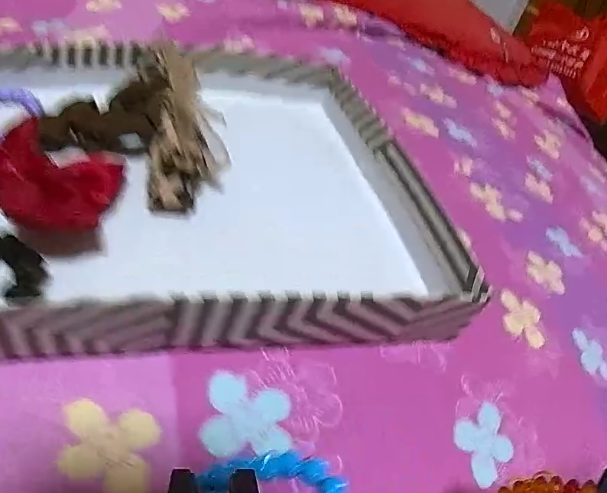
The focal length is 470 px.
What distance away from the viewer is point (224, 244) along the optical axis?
0.227 m

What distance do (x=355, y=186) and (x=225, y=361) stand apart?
0.161 m

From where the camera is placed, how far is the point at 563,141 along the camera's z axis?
0.628m

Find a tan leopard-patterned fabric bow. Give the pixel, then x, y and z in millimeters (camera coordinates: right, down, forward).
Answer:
(177, 154), at (-59, -46, 222)

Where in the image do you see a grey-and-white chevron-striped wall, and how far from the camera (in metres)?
(92, 330), 0.148 metres

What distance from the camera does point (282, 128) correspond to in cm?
32.5

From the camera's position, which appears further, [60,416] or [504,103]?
[504,103]

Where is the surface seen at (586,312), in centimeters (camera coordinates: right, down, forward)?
(22.0, 3.5, 31.4)

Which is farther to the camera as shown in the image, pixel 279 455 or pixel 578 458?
pixel 578 458

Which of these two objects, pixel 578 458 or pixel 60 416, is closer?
pixel 60 416

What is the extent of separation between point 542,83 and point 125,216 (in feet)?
2.602

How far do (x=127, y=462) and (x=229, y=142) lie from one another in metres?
0.207

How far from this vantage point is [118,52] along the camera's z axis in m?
0.291

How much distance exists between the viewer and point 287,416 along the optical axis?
0.569 feet

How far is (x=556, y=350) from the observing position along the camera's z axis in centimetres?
26.7

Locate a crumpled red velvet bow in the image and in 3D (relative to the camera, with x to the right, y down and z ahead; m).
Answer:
[38,181], at (-0.116, -0.035, 0.188)

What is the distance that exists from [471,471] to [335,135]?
9.63 inches

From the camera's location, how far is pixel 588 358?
27.6 cm

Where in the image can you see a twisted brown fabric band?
[92, 121]

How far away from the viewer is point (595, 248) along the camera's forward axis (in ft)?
1.327

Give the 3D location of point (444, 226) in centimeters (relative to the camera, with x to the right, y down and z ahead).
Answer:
(7.6, -1.3, 24.7)
